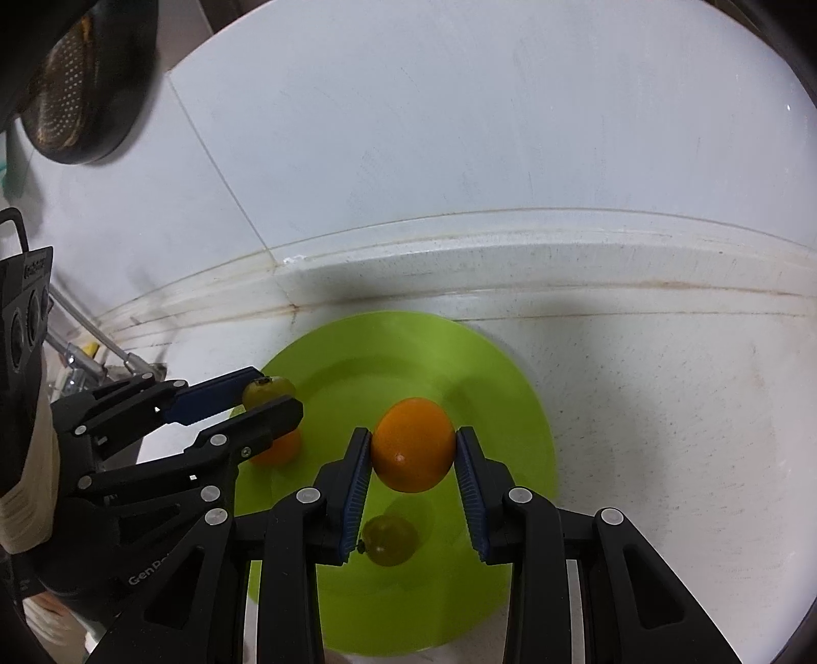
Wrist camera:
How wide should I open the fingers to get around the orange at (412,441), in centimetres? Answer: 2.9
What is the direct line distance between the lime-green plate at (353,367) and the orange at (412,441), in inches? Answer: 4.6
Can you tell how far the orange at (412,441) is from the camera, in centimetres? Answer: 10.2
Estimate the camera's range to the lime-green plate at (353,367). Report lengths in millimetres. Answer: 211
